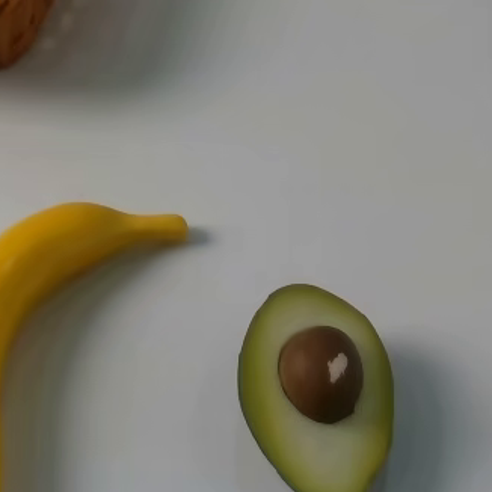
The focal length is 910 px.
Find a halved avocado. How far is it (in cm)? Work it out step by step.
Position in the image: (314, 362)
Edge pixels: (239, 396), (393, 396)
Size in pixels = 393 − 239 = 154 px
Actual size ≈ 6.2 cm
Distance from the camera = focal length × actual size / size in pixels = 910 × 6.2 / 154 = 36.6 cm
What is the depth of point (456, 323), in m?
0.420
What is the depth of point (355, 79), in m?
0.526
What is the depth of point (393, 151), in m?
0.490
